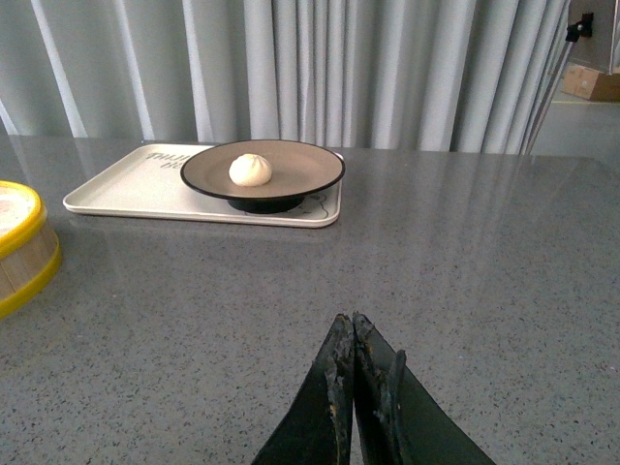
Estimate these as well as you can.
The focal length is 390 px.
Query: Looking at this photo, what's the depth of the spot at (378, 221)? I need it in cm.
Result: Looks like 50.7 cm.
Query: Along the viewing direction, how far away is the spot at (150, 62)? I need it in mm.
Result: Close to 728 mm.
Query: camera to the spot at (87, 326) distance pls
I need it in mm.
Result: Approximately 336 mm.
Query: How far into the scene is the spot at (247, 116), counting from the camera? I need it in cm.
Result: The depth is 77.7 cm.
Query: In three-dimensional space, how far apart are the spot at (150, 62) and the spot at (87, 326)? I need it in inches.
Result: Approximately 22.8 in.
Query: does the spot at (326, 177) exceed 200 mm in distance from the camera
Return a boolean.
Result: True
